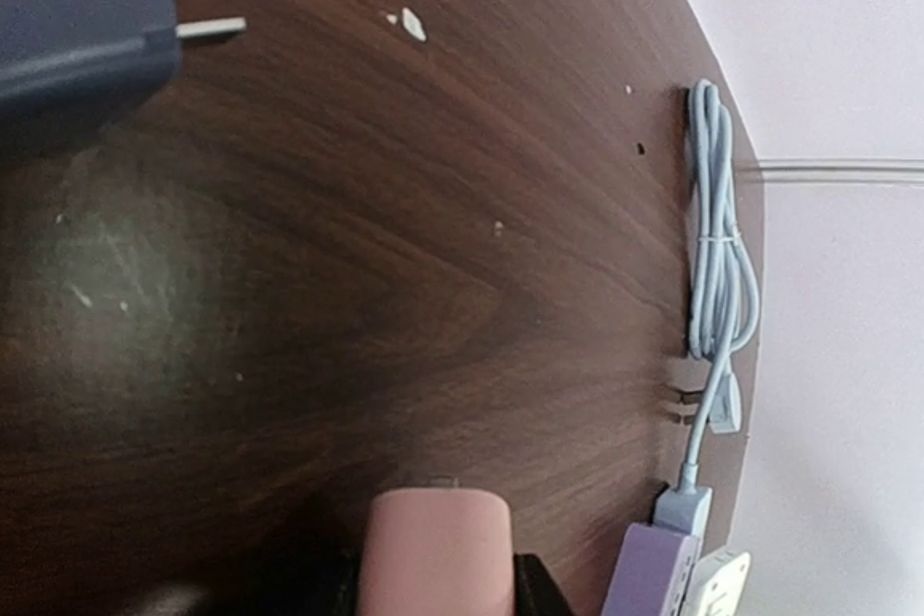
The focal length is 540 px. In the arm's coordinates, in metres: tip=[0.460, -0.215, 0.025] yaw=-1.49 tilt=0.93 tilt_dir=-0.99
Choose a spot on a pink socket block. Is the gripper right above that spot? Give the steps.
Pink socket block: pixel (438, 556)
Where the gripper would land: (364, 546)
Gap right in the picture ≈ -0.010 m, ignoring height (the point only appears right of the landing spot because of the viewpoint)
Gap up in the picture ≈ 0.013 m
Picture right, in the arm's axes = (cos(yaw), sin(yaw)) = (cos(-1.49), sin(-1.49)) = (0.081, -0.997)
Picture up, in the arm's axes = (-sin(yaw), cos(yaw)) = (0.997, 0.081)
Move = gap right × picture right + gap up × picture up = -0.010 × (0.081, -0.997) + 0.013 × (0.997, 0.081) = (0.012, 0.011) m
Target = tip + move = (0.460, -0.215) + (0.012, 0.011) = (0.472, -0.204) m
Distance to move = √(0.012² + 0.011²) = 0.016 m
Lined up (within 0.02 m)? 0.016 < 0.02, so yes
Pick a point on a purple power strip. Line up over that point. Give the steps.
Purple power strip: pixel (658, 559)
Where the gripper would land: (364, 546)
Gap right in the picture ≈ 0.170 m
Gap up in the picture ≈ -0.077 m
Picture right, in the arm's axes = (cos(yaw), sin(yaw)) = (cos(-1.49), sin(-1.49)) = (0.081, -0.997)
Picture up, in the arm's axes = (-sin(yaw), cos(yaw)) = (0.997, 0.081)
Move = gap right × picture right + gap up × picture up = 0.170 × (0.081, -0.997) + (-0.077) × (0.997, 0.081) = (-0.063, -0.176) m
Target = tip + move = (0.460, -0.215) + (-0.063, -0.176) = (0.397, -0.391) m
Distance to move = √((-0.063)² + (-0.176)²) = 0.187 m
Lined up before the move (within 0.02 m)? 0.187 ≥ 0.02, so no
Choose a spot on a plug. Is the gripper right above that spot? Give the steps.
Plug: pixel (718, 578)
Where the gripper would land: (364, 546)
Gap right in the picture ≈ 0.235 m
Gap up in the picture ≈ -0.117 m
Picture right, in the arm's axes = (cos(yaw), sin(yaw)) = (cos(-1.49), sin(-1.49)) = (0.081, -0.997)
Picture up, in the arm's axes = (-sin(yaw), cos(yaw)) = (0.997, 0.081)
Move = gap right × picture right + gap up × picture up = 0.235 × (0.081, -0.997) + (-0.117) × (0.997, 0.081) = (-0.098, -0.244) m
Target = tip + move = (0.460, -0.215) + (-0.098, -0.244) = (0.362, -0.459) m
Distance to move = √((-0.098)² + (-0.244)²) = 0.263 m
Lined up (within 0.02 m)? 0.263 ≥ 0.02, so no
